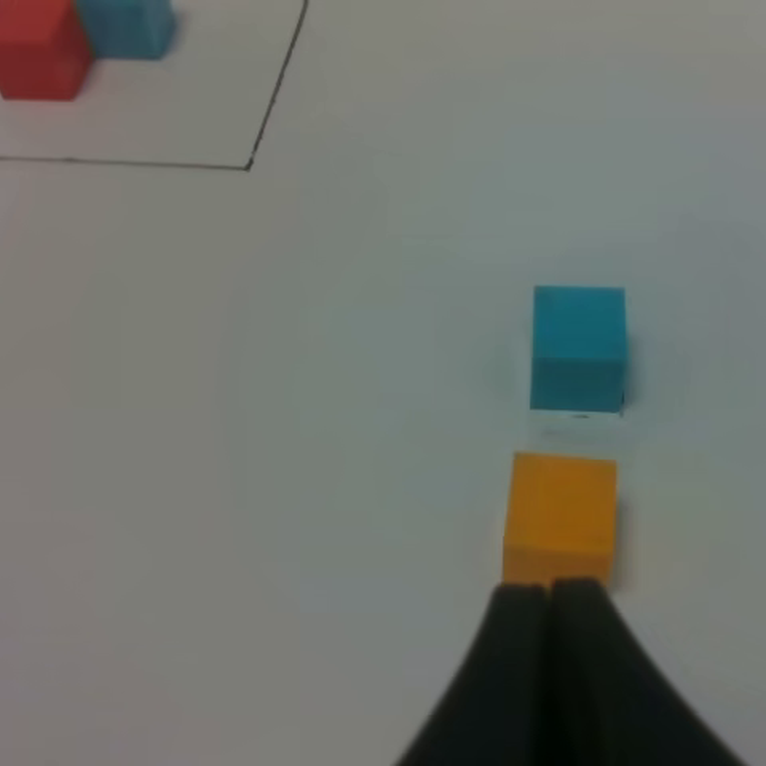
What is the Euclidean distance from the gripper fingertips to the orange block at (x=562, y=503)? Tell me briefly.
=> The Euclidean distance from the gripper fingertips to the orange block at (x=562, y=503) is 9.6 inches.
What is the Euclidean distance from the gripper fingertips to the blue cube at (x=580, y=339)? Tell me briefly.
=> The Euclidean distance from the gripper fingertips to the blue cube at (x=580, y=339) is 11.6 inches.
